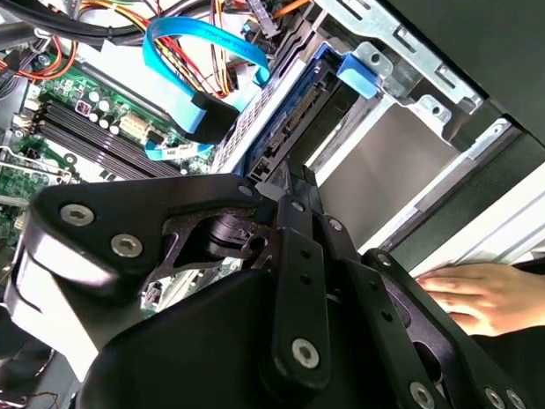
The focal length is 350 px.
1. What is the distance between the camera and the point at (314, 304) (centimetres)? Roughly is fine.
About 8 cm.
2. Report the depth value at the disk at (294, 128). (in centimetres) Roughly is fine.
About 16 cm.
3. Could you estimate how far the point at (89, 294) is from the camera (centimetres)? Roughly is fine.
About 7 cm.
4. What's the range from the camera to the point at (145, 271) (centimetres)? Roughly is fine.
About 7 cm.
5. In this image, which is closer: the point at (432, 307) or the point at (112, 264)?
The point at (112, 264).
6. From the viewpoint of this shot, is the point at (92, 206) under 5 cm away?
No.
